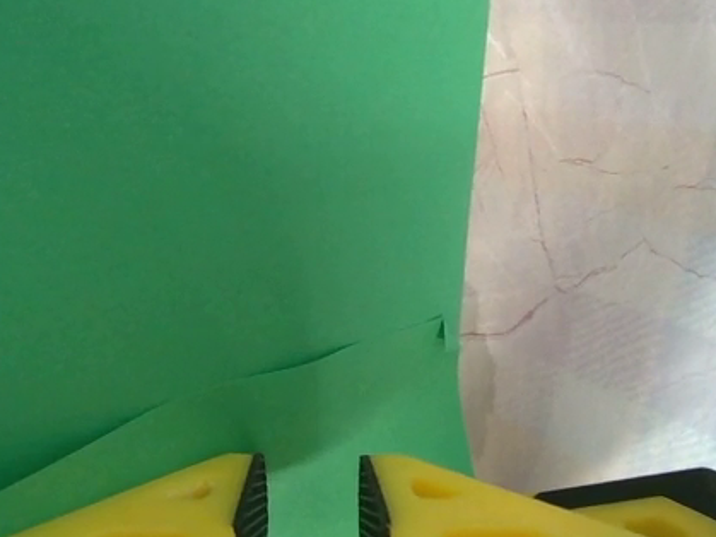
Q: Distance between the surface at (475, 313) and the surface at (67, 194) please
Measure in centimeters.
A: 7.8
Q: Distance between the surface at (692, 308) and the surface at (140, 464) please
Measure in centimeters.
A: 17.0
Q: Distance between the surface at (622, 89) and the surface at (434, 55) please
Measure in centimeters.
A: 5.7
Q: What's the depth of the surface at (475, 313) in this frame? Measure in centimeters.
A: 12.3
Q: camera to the surface at (67, 194) longer than camera to the surface at (434, 55)?
A: No.
Q: How much distance separates the camera from the surface at (140, 464)? Measure in centimeters.
A: 8.1
Q: Where along the depth axis is the surface at (692, 308), counting from the camera? Measure in centimeters.
A: 19.9
